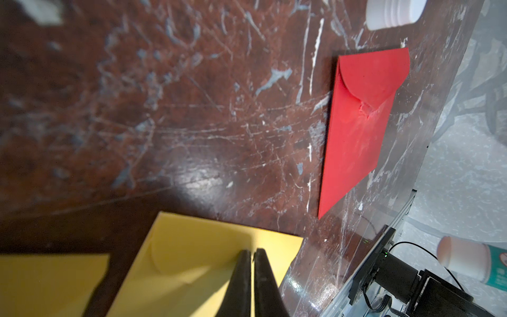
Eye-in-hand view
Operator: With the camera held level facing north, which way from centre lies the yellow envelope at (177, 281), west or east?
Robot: west
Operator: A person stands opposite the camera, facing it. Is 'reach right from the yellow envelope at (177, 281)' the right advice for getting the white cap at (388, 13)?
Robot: no
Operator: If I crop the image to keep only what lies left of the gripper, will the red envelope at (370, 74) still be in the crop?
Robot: no
